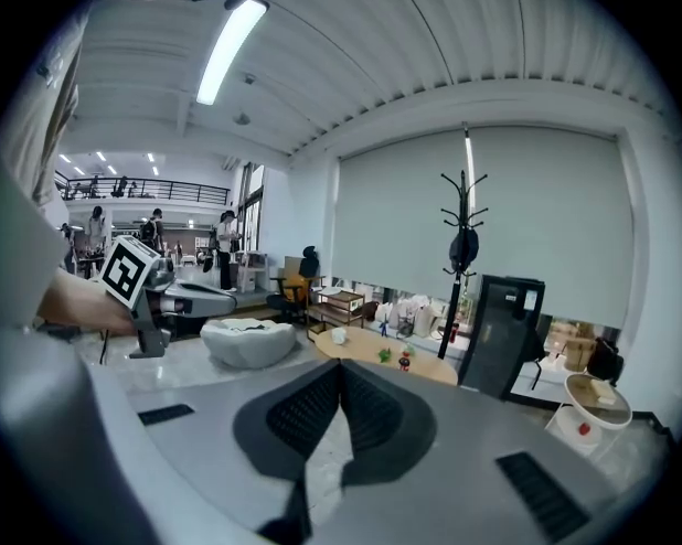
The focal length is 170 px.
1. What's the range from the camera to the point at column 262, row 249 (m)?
3.84 metres
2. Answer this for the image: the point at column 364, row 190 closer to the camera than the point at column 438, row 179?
no
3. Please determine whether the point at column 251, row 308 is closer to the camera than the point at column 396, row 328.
no
